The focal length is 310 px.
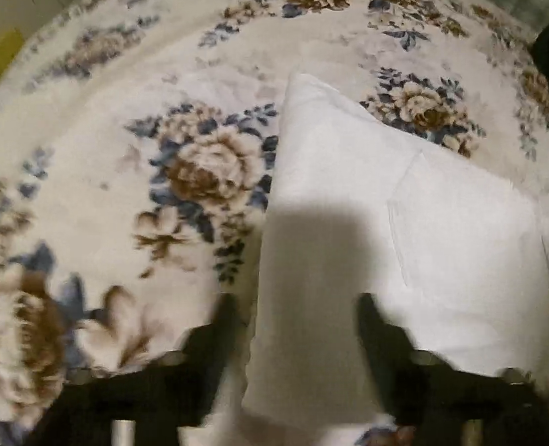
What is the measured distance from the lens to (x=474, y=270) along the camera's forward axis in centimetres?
20.2

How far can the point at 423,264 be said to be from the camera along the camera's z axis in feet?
0.651

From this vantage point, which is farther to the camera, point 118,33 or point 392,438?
point 118,33

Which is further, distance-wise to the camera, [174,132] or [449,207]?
[174,132]

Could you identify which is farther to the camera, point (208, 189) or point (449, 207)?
point (208, 189)

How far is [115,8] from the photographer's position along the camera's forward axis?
1.583ft

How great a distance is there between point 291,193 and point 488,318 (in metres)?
0.181

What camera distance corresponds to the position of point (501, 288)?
0.197 m

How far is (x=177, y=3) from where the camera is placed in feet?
1.583

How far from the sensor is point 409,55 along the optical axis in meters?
0.459

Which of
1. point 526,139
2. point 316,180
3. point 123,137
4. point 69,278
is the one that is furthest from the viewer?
point 526,139

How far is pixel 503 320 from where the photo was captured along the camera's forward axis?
0.187 m

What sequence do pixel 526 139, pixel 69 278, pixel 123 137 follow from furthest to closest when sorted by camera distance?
pixel 526 139 → pixel 123 137 → pixel 69 278

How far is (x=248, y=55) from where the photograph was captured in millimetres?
412

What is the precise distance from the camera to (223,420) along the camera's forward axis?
0.747 ft

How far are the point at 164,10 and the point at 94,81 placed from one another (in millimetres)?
228

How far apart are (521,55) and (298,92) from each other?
2.697 ft

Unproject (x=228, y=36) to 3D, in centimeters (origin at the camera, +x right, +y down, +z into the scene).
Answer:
(-8.1, -30.5, 43.2)

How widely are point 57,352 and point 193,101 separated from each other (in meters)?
0.337

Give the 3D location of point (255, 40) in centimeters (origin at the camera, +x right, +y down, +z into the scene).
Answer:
(-3.6, -29.4, 43.1)

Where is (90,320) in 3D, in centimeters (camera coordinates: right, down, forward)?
(-18.2, 9.5, 24.9)

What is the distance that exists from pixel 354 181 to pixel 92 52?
511mm

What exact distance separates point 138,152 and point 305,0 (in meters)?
0.471
